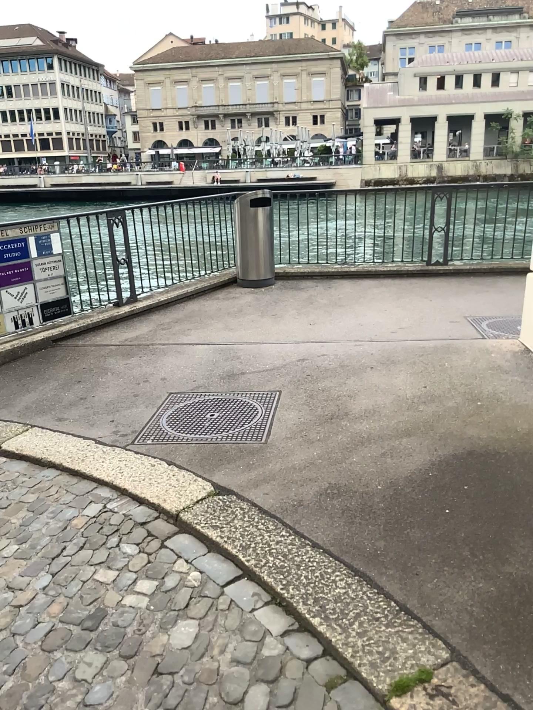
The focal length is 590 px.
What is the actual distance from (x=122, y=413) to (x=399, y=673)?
2.53 meters

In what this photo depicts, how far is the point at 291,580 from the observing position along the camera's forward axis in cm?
228

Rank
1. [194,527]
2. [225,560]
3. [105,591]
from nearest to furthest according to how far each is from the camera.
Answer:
[105,591]
[225,560]
[194,527]

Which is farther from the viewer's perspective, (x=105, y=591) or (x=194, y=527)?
(x=194, y=527)

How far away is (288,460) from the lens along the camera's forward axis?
314 centimetres

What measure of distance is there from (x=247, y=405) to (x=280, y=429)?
1.44ft

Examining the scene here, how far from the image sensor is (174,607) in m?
2.19

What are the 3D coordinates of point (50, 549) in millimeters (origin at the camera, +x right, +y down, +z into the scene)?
(-936, 878, 2559)

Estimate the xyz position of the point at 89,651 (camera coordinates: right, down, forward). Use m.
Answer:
(-0.60, 1.03, 1.99)

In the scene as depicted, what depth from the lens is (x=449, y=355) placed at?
4465 millimetres

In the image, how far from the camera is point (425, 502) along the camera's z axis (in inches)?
105

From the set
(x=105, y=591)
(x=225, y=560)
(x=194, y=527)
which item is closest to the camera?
(x=105, y=591)

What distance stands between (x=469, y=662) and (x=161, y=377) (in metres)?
3.06

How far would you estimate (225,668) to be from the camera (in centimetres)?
190

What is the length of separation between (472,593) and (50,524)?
1.86 metres

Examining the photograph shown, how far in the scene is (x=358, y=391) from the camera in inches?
155

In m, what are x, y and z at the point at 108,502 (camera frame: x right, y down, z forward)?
(-0.78, 0.77, 2.92)

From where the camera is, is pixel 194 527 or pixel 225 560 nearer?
pixel 225 560

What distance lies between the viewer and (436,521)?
8.27ft

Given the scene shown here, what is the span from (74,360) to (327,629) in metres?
3.51

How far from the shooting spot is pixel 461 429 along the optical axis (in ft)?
10.8

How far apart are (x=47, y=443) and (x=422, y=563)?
2334 mm
